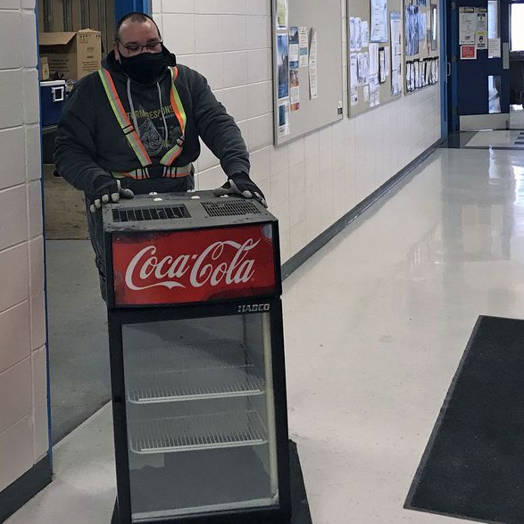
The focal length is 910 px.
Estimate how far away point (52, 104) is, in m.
6.645
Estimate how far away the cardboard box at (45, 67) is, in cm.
744.5
